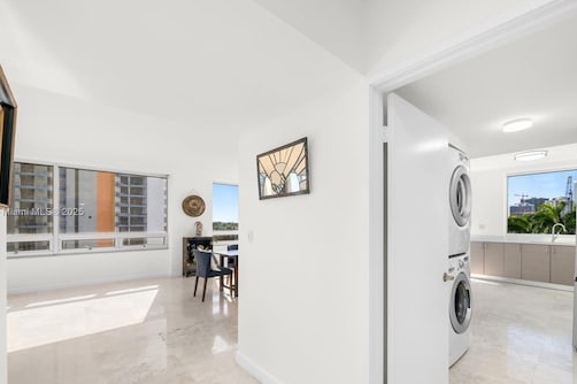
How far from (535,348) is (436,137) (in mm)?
2433

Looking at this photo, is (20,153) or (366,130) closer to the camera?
(366,130)

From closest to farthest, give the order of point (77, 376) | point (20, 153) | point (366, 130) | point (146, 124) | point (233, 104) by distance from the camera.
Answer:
point (366, 130) < point (233, 104) < point (77, 376) < point (146, 124) < point (20, 153)

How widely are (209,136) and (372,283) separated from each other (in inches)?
128

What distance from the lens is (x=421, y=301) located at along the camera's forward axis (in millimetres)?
1688

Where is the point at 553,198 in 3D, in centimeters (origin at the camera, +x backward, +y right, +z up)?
(-511, 489, -12)

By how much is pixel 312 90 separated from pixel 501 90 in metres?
1.26

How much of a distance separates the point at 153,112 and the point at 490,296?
5192mm

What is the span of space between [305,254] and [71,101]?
2708 millimetres

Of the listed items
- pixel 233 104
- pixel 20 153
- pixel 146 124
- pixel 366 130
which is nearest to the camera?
pixel 366 130

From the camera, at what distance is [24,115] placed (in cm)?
332

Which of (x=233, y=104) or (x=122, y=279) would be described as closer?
(x=233, y=104)

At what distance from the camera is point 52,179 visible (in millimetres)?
5253

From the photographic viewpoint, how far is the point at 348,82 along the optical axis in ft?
5.28

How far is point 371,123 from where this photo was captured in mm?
1507

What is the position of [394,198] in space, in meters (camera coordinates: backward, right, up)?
(-1.56, 0.58, -0.04)

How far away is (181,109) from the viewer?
210 cm

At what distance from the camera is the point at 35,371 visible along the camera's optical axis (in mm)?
2398

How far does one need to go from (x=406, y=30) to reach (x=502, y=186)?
5.77 meters

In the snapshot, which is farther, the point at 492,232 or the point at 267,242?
the point at 492,232

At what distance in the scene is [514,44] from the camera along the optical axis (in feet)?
4.65

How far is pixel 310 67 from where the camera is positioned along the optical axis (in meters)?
1.47

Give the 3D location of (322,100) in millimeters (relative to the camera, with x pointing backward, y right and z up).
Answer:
(-1826, 216, 552)
